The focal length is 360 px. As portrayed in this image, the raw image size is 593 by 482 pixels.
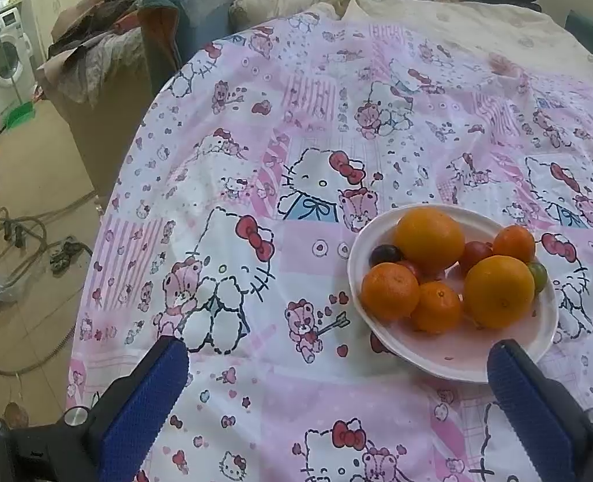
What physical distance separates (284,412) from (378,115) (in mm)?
424

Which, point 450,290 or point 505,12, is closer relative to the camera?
point 450,290

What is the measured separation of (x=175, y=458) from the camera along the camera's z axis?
0.612ft

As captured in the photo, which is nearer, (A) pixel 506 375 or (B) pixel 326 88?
(A) pixel 506 375

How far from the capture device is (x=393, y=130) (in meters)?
0.462

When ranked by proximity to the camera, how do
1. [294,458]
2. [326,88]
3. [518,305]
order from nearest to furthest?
[294,458], [518,305], [326,88]

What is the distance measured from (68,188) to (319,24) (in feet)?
3.736

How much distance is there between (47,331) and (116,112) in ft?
2.044

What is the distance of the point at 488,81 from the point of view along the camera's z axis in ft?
1.751

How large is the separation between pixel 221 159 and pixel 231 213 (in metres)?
0.094

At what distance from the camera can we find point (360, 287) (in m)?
0.283

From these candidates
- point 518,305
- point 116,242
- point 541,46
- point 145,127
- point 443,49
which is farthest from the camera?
point 541,46

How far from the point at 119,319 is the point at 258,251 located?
0.142 meters

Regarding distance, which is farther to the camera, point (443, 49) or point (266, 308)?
point (443, 49)

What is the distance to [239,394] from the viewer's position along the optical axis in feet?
0.728

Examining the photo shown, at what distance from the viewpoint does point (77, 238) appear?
1.030 m

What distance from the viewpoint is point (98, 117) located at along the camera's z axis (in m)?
0.711

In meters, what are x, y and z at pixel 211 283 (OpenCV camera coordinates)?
(-0.067, 0.033, 0.275)

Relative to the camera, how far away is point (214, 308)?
0.262 m

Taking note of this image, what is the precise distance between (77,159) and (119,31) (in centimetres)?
96.3

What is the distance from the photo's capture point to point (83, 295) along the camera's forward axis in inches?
12.06

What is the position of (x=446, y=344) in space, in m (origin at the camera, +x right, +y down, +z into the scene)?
(0.119, 0.085, 0.261)

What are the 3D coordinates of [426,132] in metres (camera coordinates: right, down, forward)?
(0.180, -0.153, 0.460)
